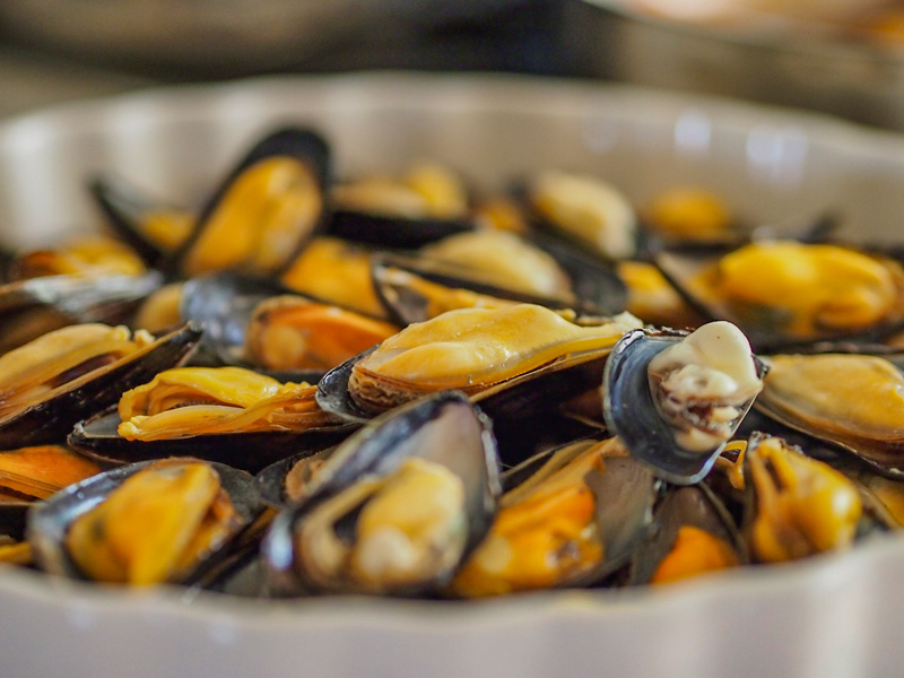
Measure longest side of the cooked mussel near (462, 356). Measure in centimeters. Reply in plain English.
In the real world, the longest dimension of the cooked mussel near (462, 356) is about 5.7 cm.
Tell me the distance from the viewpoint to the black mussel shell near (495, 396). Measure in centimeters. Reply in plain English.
The camera's distance to the black mussel shell near (495, 396) comes out to 22.2 cm.
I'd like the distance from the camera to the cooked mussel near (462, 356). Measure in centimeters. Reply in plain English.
The camera is separated from the cooked mussel near (462, 356) by 22.3 cm.
